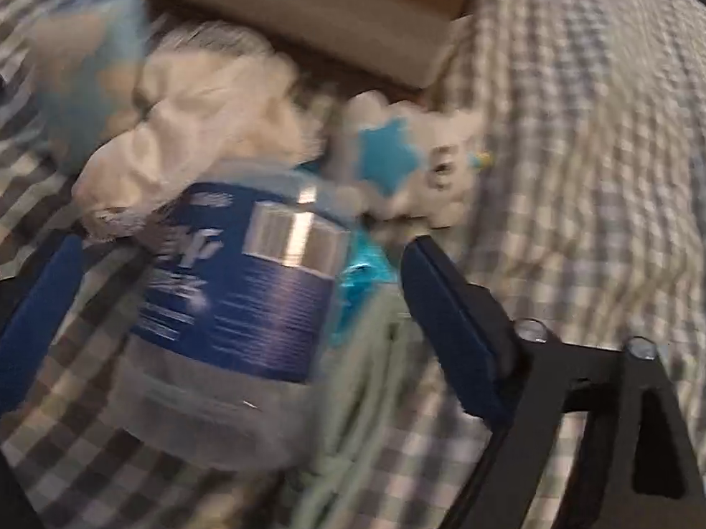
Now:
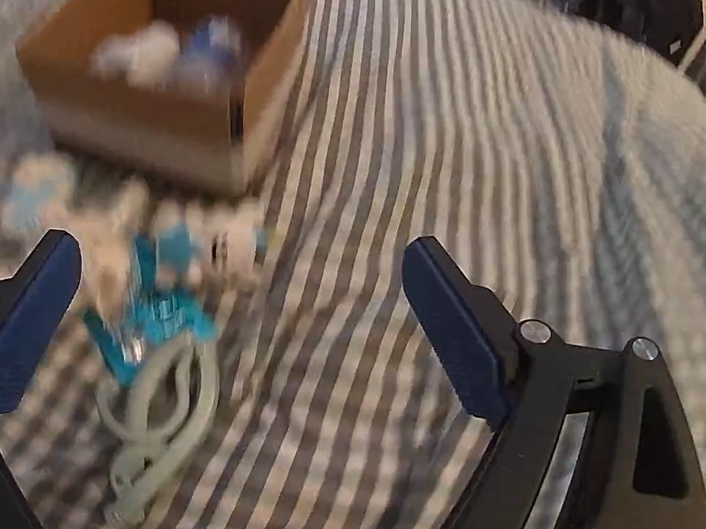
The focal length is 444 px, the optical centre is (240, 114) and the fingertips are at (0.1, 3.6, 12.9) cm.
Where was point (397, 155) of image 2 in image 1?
[586, 80]
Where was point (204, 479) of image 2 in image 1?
[382, 506]
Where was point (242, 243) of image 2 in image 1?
[464, 157]
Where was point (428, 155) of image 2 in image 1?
[615, 88]
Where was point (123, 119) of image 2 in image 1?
out of view
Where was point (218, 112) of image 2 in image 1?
out of view
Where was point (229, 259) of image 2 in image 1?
[455, 174]
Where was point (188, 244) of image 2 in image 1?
[400, 143]
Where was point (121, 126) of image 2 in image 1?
out of view
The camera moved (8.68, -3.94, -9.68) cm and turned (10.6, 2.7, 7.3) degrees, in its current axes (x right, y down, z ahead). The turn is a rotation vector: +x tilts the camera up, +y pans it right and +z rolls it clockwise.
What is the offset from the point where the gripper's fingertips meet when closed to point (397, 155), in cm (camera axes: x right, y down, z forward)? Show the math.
Same point in image 1: (586, 80)
Lens distortion: too large to triangulate
Depth by eye ≈ 32.7 cm
Right of the camera ≈ 12.1 cm
Down from the camera ≈ 3.1 cm
Offset = (right, down, depth) - fingertips = (12.1, 3.1, 32.7) - (0.1, 3.6, 12.9) = (12.0, -0.5, 19.8) cm
Between the fingers? no
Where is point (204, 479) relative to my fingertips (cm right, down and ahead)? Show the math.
Same point in image 1: (382, 506)
Lens distortion: too large to triangulate
Depth by eye ≈ 17.6 cm
Right of the camera ≈ -1.9 cm
Down from the camera ≈ 19.4 cm
Offset = (right, down, depth) - fingertips = (-1.9, 19.4, 17.6) - (0.1, 3.6, 12.9) = (-2.0, 15.8, 4.7) cm
Between the fingers? no
